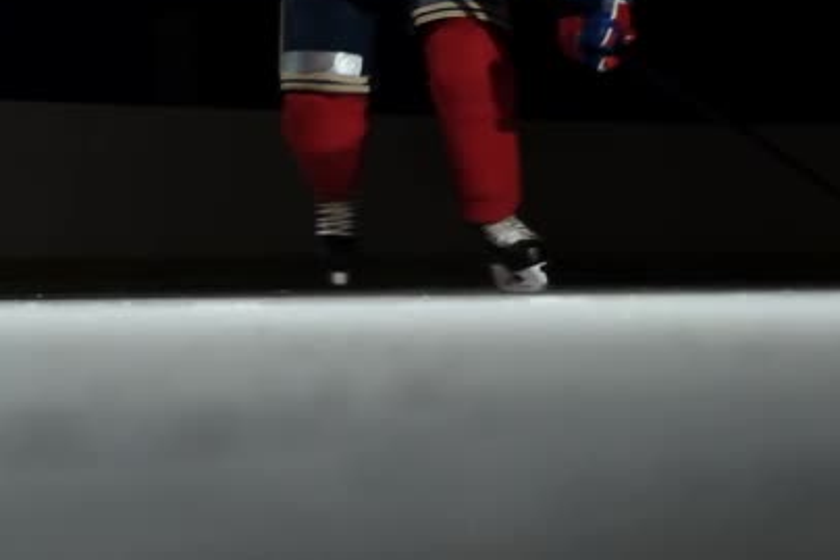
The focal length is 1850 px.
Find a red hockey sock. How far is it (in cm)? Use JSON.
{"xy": [477, 115], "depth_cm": 426.7}
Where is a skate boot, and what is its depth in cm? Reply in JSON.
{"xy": [335, 240], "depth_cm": 442.6}
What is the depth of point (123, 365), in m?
3.129
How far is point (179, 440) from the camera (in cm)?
296.7
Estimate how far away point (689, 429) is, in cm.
306.8
